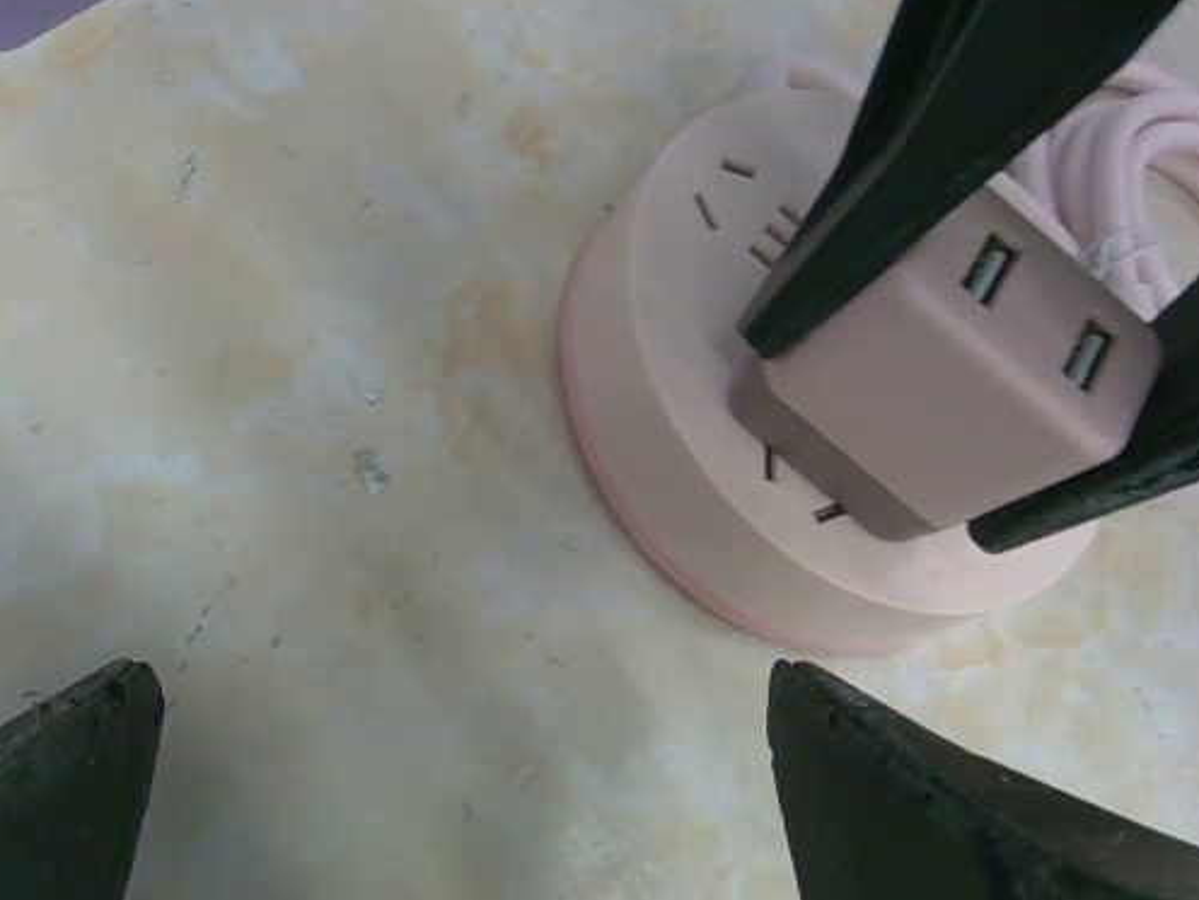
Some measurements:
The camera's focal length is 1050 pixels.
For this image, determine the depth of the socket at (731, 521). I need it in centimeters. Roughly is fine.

17 centimeters

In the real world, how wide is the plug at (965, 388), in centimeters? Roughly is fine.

5 centimeters

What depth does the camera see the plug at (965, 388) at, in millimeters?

140 millimeters

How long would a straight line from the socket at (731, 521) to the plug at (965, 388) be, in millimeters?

43 millimeters

